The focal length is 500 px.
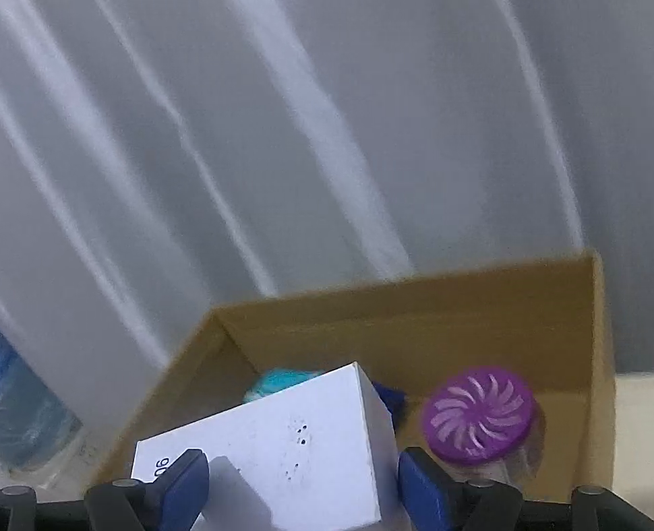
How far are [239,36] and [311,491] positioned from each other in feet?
1.196

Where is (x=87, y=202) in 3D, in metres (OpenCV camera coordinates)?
(-0.267, -0.078, 0.517)

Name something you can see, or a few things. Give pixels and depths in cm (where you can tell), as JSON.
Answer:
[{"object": "carton", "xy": [280, 453], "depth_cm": 12.3}, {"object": "purple-lidded jar", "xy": [479, 416], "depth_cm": 25.8}, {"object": "box", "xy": [601, 352]}]

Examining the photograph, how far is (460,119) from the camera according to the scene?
370mm

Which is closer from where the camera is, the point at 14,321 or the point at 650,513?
the point at 650,513

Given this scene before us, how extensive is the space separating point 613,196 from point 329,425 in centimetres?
34.5

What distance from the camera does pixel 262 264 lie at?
52.8 cm

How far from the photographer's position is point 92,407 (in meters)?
0.801

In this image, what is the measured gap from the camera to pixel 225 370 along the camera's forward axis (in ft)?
1.275

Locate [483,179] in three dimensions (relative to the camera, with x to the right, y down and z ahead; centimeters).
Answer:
(12.8, -7.2, 39.3)

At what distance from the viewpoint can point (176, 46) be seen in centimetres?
41.2

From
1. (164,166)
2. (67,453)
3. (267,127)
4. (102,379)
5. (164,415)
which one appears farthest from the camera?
(67,453)

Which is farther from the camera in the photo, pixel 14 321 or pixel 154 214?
pixel 14 321

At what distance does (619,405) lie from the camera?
26.6cm

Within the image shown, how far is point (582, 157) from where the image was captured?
0.358 metres

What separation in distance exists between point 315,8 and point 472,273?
9.14 inches

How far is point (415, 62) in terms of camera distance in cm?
35.3

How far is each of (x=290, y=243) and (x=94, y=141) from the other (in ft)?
0.798
